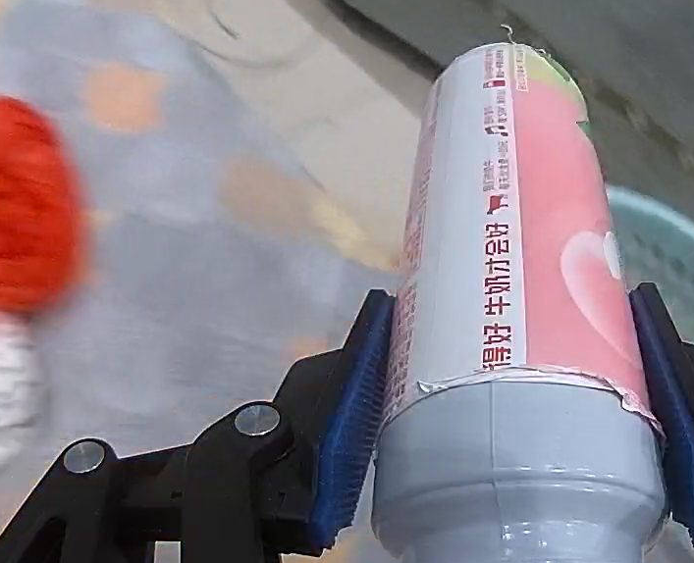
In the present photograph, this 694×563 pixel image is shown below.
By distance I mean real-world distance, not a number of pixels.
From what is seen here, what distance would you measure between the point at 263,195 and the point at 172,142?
0.057m

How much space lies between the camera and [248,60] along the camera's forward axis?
2.949 ft

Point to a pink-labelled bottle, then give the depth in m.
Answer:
(515, 289), 0.103 m

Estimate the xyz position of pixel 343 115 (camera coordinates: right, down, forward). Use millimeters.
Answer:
(-10, -241, 868)

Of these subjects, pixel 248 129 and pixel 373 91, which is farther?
pixel 373 91

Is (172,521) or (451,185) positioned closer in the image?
(172,521)

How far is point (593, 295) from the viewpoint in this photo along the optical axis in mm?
101

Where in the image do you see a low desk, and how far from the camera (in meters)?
(24, 53), 0.305 meters

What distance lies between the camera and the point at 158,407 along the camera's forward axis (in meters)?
0.225

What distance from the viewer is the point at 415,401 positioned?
98mm

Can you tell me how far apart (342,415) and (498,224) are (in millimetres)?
50

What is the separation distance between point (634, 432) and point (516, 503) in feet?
0.071

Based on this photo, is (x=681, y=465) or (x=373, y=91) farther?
(x=373, y=91)

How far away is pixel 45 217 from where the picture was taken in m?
0.225

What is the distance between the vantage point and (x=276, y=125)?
2.765ft

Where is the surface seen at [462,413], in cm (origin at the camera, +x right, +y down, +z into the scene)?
(1.7, 2.1, 9.1)

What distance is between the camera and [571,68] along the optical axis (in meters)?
0.696

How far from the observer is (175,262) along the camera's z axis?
0.848 ft
